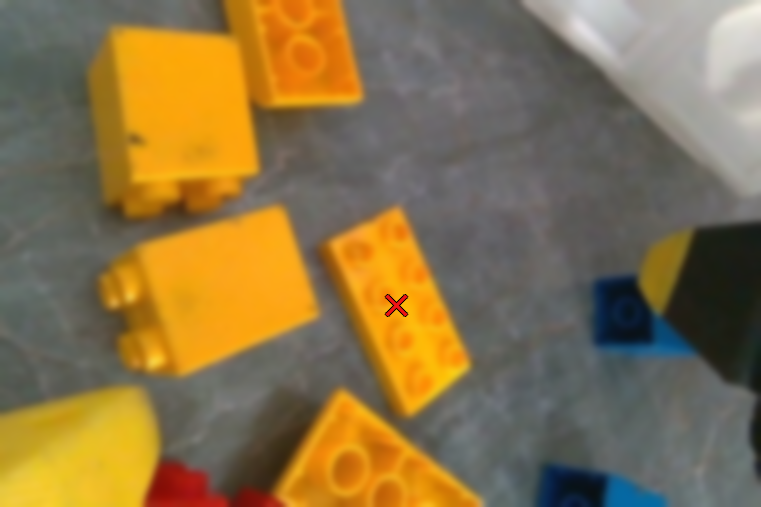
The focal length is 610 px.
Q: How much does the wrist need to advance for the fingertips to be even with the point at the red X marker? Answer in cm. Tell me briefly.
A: Around 9.7 cm to go.
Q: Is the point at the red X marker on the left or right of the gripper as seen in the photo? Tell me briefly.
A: Left.
